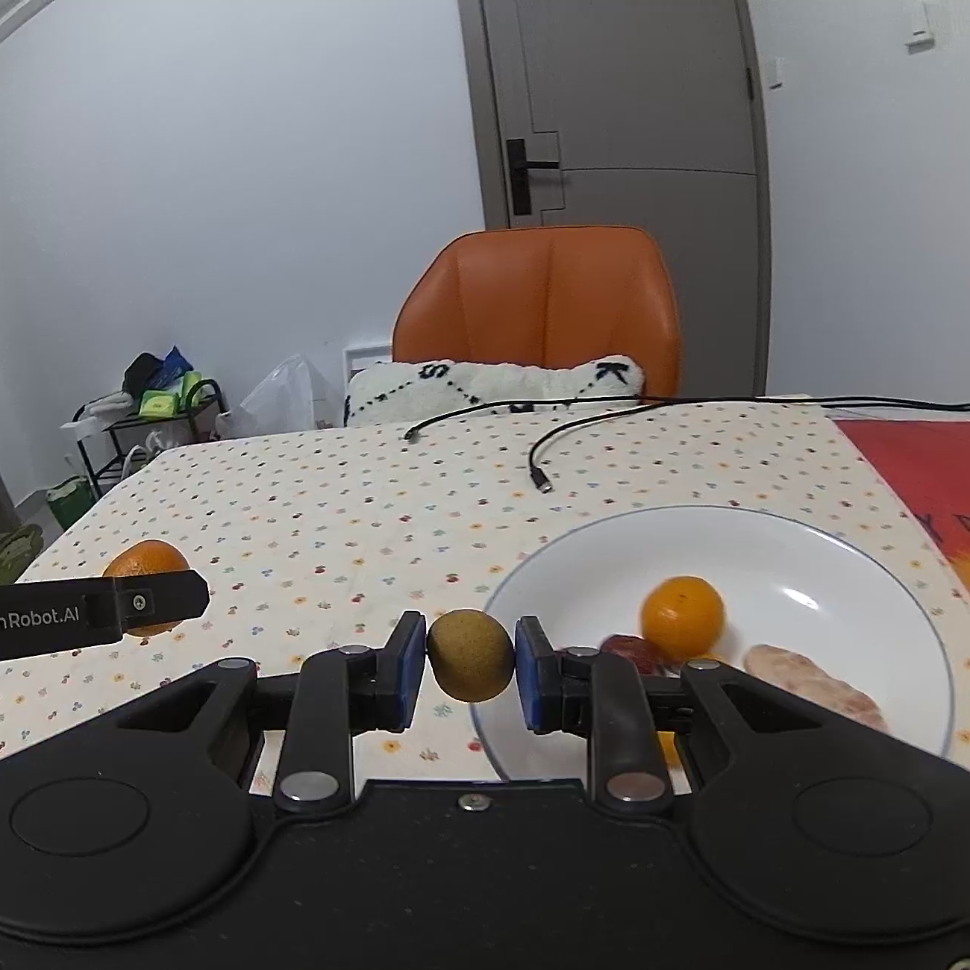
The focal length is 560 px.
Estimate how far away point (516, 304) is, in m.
0.875
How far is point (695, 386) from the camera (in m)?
1.710
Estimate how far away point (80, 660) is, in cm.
27.6
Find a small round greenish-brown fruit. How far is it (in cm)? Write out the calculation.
Location: (470, 655)
Opposite edges: (458, 610), (485, 700)
Size in the image = sqrt((485 - 458)**2 + (700 - 610)**2) = 94 px
Physical size ~ 2.3 cm
Depth = focal length * physical size / size in the image = 560 * 2.3 / 94 = 13.7 cm
